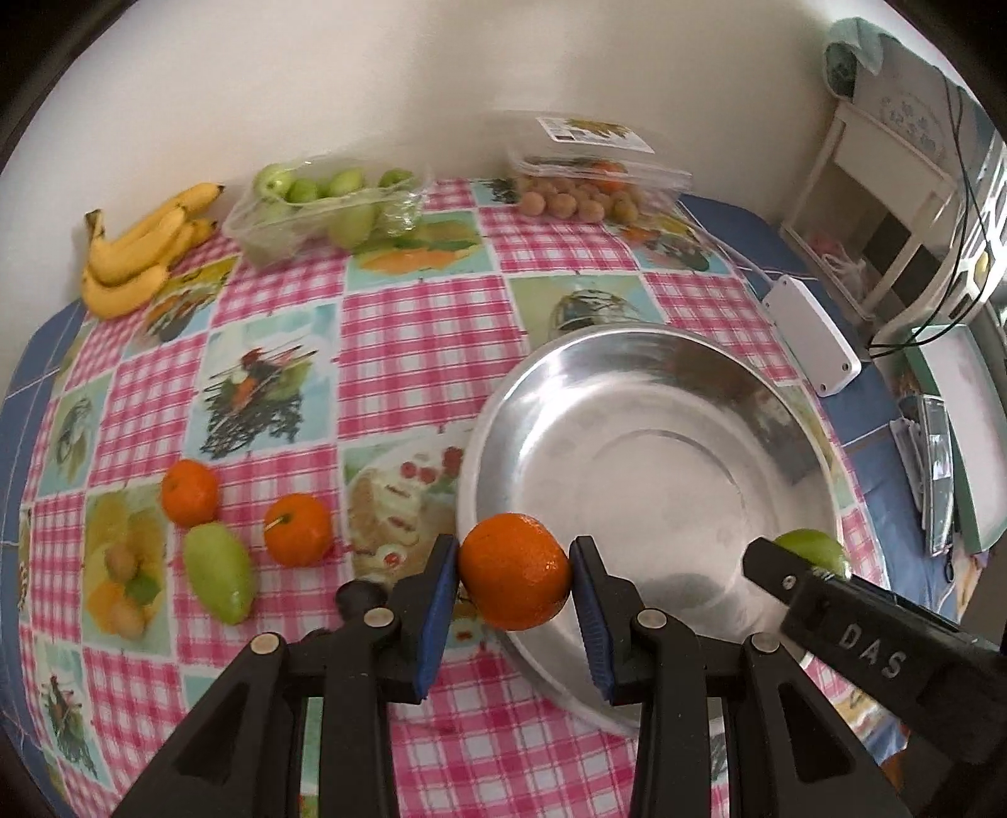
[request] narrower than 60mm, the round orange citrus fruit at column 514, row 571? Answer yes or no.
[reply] Yes
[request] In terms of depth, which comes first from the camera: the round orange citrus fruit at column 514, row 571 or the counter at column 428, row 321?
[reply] The round orange citrus fruit
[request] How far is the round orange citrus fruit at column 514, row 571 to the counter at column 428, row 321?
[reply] 19.8cm
